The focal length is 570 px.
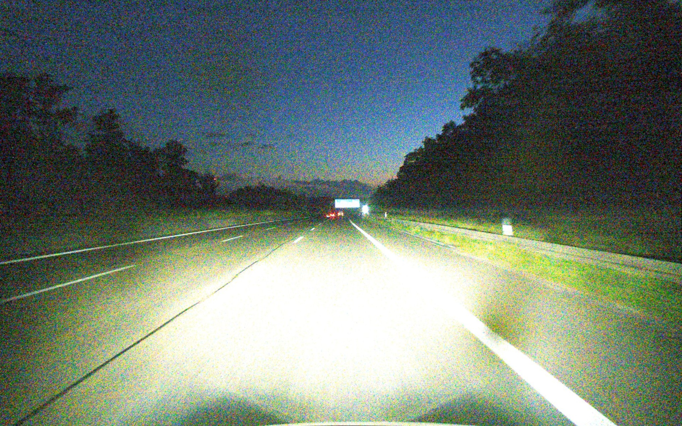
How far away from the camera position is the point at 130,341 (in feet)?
22.2

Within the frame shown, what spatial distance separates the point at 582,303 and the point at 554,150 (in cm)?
1363

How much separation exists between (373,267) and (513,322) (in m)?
7.78

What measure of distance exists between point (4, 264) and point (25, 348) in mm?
11105

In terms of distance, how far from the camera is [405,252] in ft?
68.8

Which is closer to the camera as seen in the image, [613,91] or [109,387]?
[109,387]

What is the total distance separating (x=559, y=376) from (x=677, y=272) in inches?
197

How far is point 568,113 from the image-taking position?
23.1 metres

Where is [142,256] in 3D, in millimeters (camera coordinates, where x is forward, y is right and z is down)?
(18782, -6666, 1472)

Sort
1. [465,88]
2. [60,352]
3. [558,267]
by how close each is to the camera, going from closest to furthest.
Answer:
1. [60,352]
2. [558,267]
3. [465,88]

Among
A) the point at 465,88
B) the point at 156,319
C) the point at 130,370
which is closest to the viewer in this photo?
the point at 130,370

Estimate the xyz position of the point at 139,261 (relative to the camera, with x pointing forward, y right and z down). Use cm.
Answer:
(1717, -621, 148)

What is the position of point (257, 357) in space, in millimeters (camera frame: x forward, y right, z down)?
(6085, -942, 1498)

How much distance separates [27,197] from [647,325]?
7048cm

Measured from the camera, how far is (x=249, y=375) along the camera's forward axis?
5543 millimetres

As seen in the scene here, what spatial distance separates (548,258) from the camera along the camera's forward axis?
1410 centimetres

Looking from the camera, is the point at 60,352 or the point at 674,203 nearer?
the point at 60,352

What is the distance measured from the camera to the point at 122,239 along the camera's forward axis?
89.0 ft

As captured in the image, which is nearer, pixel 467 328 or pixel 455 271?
pixel 467 328

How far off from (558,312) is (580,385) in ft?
12.8

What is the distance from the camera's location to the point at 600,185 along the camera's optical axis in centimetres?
1879

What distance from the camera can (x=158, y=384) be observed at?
510 centimetres

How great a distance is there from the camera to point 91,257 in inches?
716
